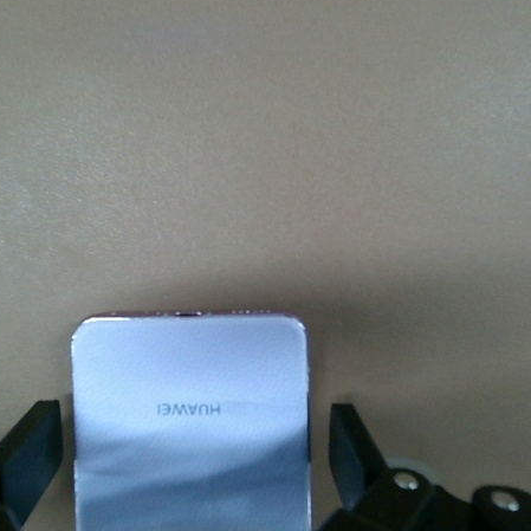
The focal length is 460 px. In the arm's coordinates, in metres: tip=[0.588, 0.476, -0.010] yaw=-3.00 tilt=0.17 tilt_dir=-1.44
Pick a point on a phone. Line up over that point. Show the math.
Phone: at (189, 377)
Spot straight below the gripper: (201, 415)
Gap right in the picture ≈ -0.002 m
Gap up in the picture ≈ 0.019 m
Picture right, in the arm's axes = (cos(yaw), sin(yaw)) = (cos(-3.00), sin(-3.00)) = (-0.990, -0.141)
Picture up, in the arm's axes = (-sin(yaw), cos(yaw)) = (0.141, -0.990)
Move = gap right × picture right + gap up × picture up = -0.002 × (-0.990, -0.141) + 0.019 × (0.141, -0.990) = (0.005, -0.019) m
Target = tip + move = (0.588, 0.476) + (0.005, -0.019) = (0.593, 0.457) m
Distance to move = √(0.005² + (-0.019)²) = 0.01965 m
Lined up already (within 0.02 m)? 0.01965 < 0.02, so yes
